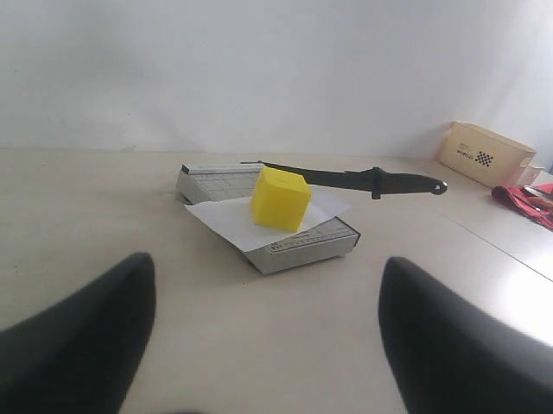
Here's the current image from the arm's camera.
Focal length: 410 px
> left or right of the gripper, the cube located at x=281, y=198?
Right!
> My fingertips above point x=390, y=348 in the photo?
Yes.
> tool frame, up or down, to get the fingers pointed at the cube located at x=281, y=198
It's down.
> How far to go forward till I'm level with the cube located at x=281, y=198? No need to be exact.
About 39 centimeters along the axis.
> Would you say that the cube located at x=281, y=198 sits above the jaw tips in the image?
Yes.
